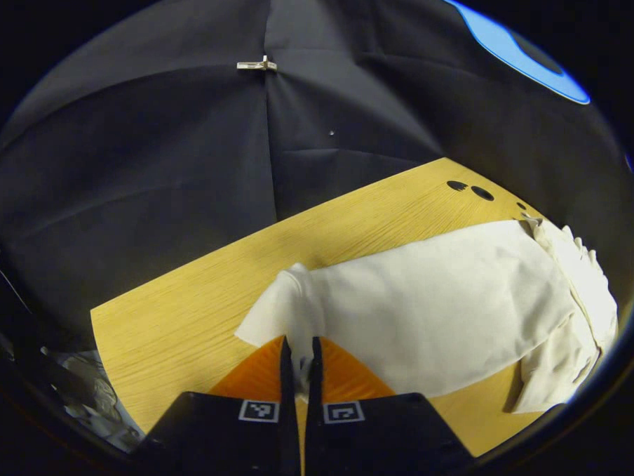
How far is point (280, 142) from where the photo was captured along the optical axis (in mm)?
530

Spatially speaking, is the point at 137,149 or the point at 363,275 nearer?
the point at 363,275

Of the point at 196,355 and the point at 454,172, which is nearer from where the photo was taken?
the point at 196,355

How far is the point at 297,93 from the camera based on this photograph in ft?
1.463

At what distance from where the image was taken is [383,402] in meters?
0.060

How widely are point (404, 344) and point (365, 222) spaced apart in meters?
0.168

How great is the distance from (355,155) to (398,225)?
357 millimetres

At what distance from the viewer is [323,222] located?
26.3 centimetres

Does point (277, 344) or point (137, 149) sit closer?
point (277, 344)

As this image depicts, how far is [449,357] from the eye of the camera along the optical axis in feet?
0.436

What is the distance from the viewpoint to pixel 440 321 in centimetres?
16.0

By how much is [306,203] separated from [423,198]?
37.8 cm

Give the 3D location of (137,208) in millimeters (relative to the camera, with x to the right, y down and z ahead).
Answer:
(-450, -90, 431)

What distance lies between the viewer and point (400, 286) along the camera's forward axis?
18.8 cm

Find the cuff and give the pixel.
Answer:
(278, 314)

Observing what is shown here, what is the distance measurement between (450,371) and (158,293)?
270mm

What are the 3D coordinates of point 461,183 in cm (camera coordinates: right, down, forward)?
(30.5, -13.2, 39.1)

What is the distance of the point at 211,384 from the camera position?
115 millimetres
